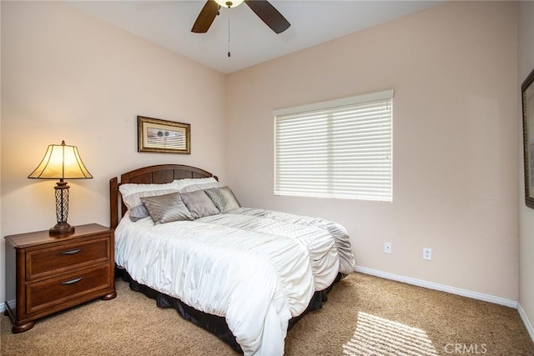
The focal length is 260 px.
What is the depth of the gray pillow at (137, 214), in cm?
269.3
